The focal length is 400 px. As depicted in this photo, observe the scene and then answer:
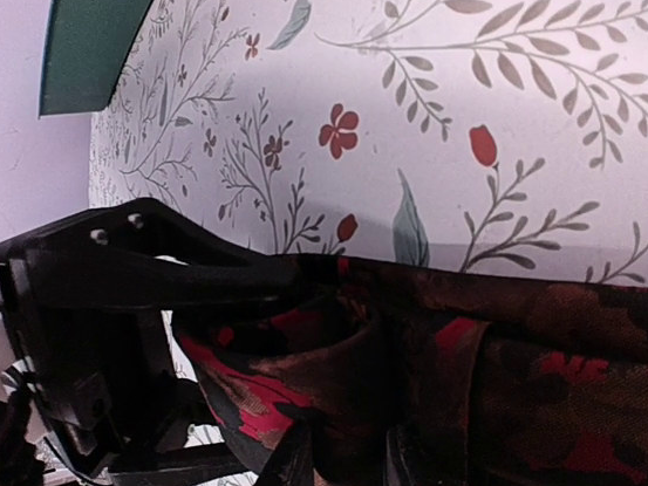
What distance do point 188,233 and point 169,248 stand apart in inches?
0.56

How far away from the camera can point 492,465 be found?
0.07 metres

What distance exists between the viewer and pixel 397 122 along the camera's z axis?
10.0 centimetres

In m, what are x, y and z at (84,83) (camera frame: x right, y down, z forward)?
(-0.245, -0.159, 0.335)

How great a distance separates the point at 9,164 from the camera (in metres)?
0.50

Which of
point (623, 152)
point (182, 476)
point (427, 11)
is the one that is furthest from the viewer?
point (182, 476)

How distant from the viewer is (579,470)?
5.7 cm

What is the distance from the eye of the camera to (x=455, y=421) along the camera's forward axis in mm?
77

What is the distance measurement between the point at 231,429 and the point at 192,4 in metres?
0.22

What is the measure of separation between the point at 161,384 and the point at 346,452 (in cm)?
11.2

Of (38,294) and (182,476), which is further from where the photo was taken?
(182,476)

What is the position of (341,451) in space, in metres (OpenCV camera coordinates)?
(0.004, 0.051, 0.088)

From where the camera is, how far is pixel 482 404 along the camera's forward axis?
2.93 inches

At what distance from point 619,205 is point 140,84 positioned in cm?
33.1

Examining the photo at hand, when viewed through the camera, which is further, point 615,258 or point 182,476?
point 182,476

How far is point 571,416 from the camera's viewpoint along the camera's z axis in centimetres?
5.9

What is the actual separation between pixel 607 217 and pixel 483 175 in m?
0.03

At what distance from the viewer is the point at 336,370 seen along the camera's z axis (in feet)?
0.27

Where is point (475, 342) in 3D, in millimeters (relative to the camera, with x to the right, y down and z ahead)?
(30, 20, 74)

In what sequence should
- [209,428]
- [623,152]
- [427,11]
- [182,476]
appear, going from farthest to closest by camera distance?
[209,428] → [182,476] → [427,11] → [623,152]

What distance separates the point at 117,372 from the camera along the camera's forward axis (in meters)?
0.14

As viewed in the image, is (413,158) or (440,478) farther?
(413,158)

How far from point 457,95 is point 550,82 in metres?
0.02
